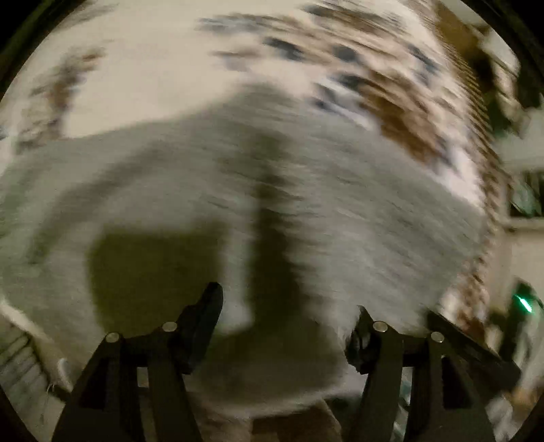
### Depth of point <146, 74> from the viewer?
140 mm.

### I want to know how far point <197, 243> is from the camera.
155 mm.

### the depth at point <126, 143>?
143 mm.

### Point <253, 115> and point <419, 104>: which of them is farther from the lens?
Point <419, 104>.

### Work out how far point <146, 74> is from point <152, 98>.
40 mm.

### Guess how far point <152, 98> is from the lens.
145 mm.

